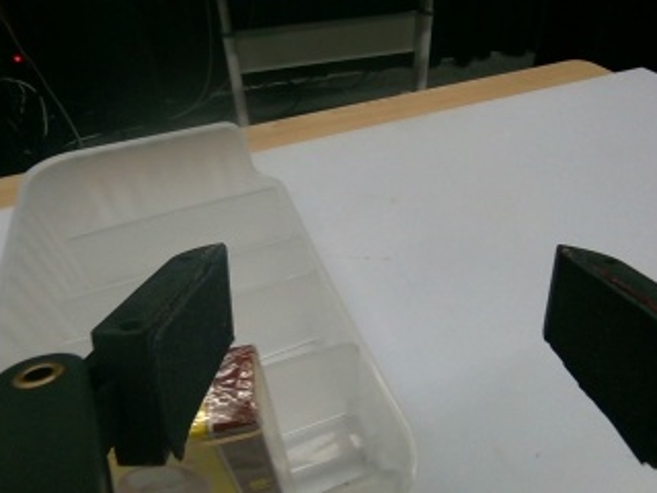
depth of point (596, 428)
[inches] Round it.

9 in.

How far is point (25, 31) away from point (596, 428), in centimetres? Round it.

173 cm.

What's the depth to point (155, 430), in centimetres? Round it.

7 cm.

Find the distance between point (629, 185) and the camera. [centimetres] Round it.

37 cm.

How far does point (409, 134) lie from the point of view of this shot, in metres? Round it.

0.44 m.

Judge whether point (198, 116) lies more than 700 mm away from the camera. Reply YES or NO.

YES.

